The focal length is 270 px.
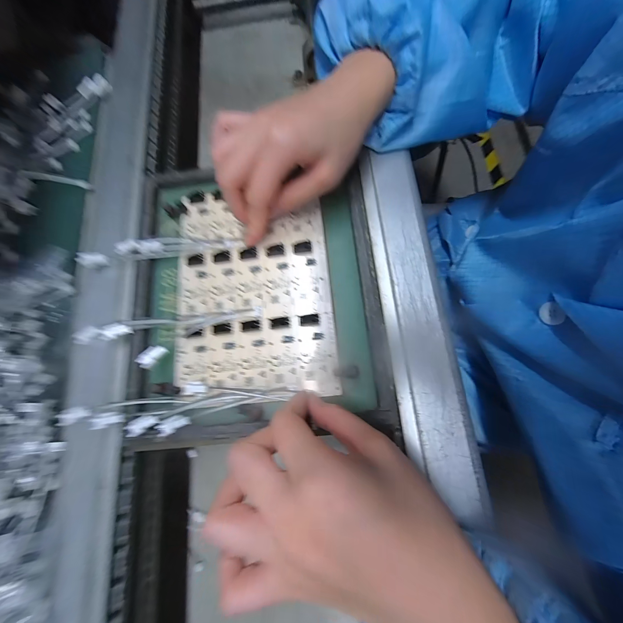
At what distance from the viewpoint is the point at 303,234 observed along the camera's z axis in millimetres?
239

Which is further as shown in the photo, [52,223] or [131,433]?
[52,223]

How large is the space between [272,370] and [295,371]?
18 mm

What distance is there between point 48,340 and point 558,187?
0.45 metres

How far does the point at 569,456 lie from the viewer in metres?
0.20

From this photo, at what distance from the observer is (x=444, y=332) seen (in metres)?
0.20

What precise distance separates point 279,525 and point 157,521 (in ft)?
0.58

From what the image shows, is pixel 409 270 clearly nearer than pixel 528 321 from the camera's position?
Yes

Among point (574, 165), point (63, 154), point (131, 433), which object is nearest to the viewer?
point (131, 433)

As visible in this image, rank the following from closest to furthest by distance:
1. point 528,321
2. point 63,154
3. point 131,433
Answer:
point 131,433, point 528,321, point 63,154

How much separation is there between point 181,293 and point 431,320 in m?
0.21

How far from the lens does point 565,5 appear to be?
0.647ft

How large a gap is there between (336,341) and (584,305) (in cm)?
18.9

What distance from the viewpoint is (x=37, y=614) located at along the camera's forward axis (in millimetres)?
168

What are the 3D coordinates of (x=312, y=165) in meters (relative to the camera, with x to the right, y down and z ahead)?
(0.001, -0.108, 0.197)

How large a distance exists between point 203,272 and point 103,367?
0.12 m

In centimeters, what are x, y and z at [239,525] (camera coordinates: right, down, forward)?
(-3.4, 10.2, 12.7)

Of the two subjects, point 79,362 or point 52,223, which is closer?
point 79,362

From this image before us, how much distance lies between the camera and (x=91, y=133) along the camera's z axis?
11.17 inches

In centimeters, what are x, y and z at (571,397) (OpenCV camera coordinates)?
(20.7, 6.8, 21.2)

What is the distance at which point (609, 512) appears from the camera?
6.61 inches

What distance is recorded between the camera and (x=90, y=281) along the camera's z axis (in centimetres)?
24.1

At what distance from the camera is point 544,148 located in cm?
22.7
